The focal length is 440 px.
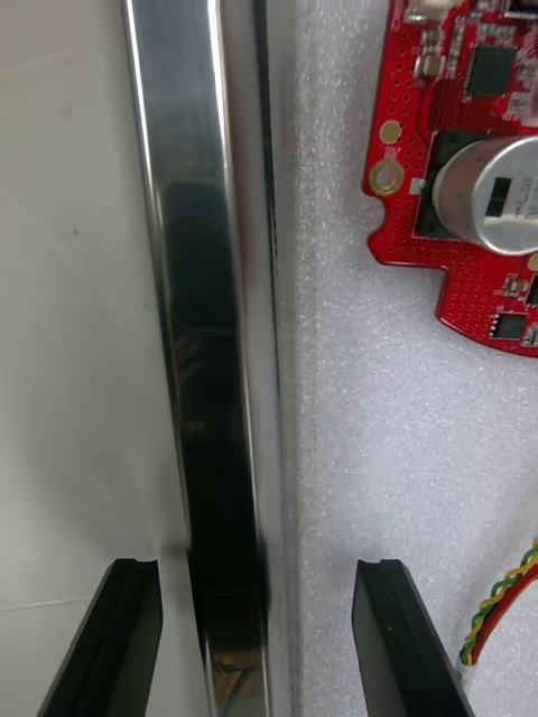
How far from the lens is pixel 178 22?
0.052 metres

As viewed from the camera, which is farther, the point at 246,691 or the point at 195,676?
the point at 195,676

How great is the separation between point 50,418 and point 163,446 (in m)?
0.025

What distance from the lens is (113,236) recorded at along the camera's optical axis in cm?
8.5

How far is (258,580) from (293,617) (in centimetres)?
4.5

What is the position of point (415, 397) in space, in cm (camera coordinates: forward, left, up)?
(9.4, -3.3, -0.8)

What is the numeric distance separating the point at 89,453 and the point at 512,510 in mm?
100

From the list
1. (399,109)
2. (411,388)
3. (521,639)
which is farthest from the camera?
(521,639)

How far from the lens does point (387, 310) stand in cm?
8.8

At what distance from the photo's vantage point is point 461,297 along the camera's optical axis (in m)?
0.084

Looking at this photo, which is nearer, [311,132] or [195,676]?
[311,132]

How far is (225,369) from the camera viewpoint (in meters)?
0.065

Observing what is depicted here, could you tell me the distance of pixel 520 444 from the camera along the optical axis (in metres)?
0.099

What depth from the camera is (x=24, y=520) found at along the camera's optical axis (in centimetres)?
10.4

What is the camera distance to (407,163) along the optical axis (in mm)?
73

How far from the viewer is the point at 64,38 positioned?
7.4 centimetres

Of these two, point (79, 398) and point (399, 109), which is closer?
point (399, 109)

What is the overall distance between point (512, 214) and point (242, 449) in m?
0.052

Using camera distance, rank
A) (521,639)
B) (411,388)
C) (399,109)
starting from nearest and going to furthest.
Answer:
(399,109), (411,388), (521,639)

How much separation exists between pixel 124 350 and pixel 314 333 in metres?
0.039

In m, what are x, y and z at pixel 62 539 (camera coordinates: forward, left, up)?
(0.107, 0.048, -0.044)

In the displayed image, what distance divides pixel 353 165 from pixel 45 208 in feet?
0.190

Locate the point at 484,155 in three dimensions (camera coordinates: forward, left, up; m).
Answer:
(0.062, -0.032, 0.029)
